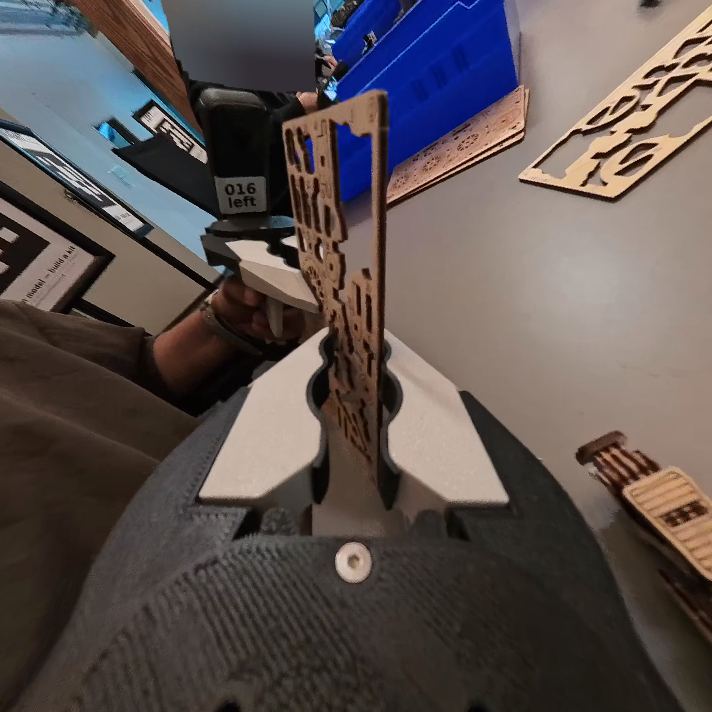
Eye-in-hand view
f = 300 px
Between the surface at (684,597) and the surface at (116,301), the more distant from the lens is the surface at (116,301).
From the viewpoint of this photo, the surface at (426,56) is 31 cm away.
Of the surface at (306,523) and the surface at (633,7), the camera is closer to the surface at (306,523).
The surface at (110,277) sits 306 cm from the camera.
